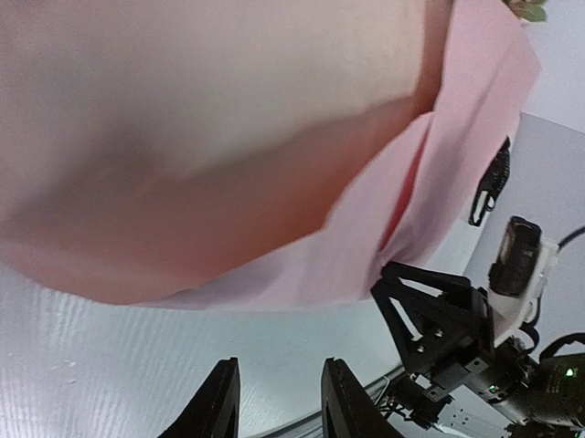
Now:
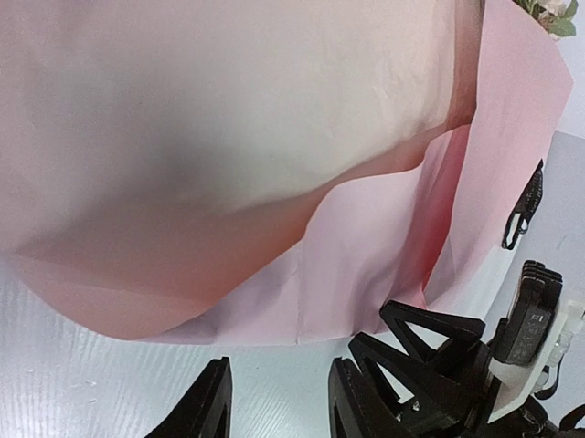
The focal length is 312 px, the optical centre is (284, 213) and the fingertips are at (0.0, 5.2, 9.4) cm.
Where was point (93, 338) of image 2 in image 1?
[71, 316]
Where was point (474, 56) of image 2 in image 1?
[442, 37]
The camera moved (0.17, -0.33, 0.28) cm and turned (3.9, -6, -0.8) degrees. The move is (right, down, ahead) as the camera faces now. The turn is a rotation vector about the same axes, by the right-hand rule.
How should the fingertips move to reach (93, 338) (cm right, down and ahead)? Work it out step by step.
In image 1: (71, 316)
Lens distortion: too large to triangulate
Depth by eye ≈ 9.8 cm
Right of the camera ≈ -7.4 cm
Down from the camera ≈ 4.9 cm
Offset = (right, down, depth) - fingertips = (-7.4, 4.9, 9.8) - (0.0, 5.2, 9.4) = (-7.4, -0.3, 0.4) cm
If I closed now, would that point be between the fingertips? no
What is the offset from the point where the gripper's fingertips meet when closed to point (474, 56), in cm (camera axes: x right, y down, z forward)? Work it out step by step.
In image 1: (442, 37)
Lens distortion: too large to triangulate
Depth by eye ≈ 19.6 cm
Right of the camera ≈ 15.3 cm
Down from the camera ≈ -12.7 cm
Offset = (right, down, depth) - fingertips = (15.3, -12.7, 19.6) - (0.0, 5.2, 9.4) = (15.3, -17.9, 10.2) cm
If I closed now, would that point be between the fingertips? no
